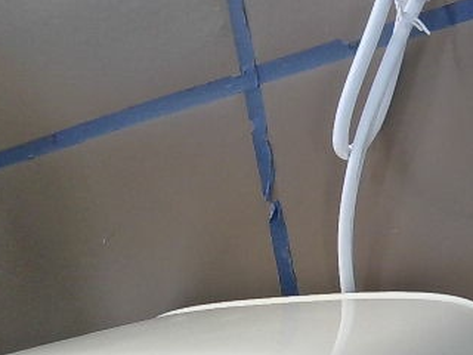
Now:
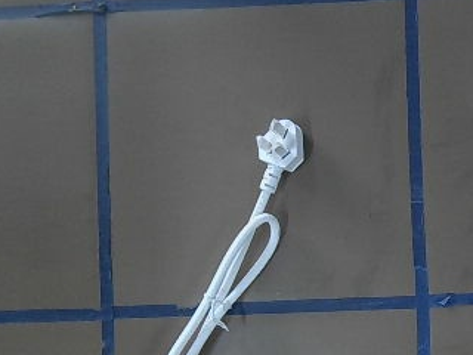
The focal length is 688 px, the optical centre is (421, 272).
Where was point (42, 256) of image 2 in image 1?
[156, 17]
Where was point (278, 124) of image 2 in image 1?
out of view
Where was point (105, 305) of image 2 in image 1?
[245, 66]
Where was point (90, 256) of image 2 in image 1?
out of view
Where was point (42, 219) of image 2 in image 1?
out of view
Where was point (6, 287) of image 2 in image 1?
[123, 74]
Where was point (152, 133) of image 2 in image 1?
out of view
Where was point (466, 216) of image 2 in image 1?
out of view
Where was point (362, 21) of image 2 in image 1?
out of view
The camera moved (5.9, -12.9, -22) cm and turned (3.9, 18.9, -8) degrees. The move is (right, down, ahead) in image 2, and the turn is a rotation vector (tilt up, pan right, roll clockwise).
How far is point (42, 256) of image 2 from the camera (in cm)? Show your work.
Same point in image 1: (156, 17)
Lens distortion: small
With the camera's turn undone = (156, 17) rotated by (-3.9, -18.9, 8) degrees = (-95, -33)
Shift in y = -33 - 256 = -289 px
Pixels from centre = -33 - 272 = -305 px
Depth = (focal length * move down - pixels from centre * move ahead) / shift = (688 * (-12.9) - (-305) * (-22)) / (-289) = (-8875.2 - 6710) / (-289) = -15585.2 / (-289) = 53.9 cm
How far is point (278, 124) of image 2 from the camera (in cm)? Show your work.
Same point in image 1: out of view, so can't triangulate
Estimated depth ≈ 50.4 cm
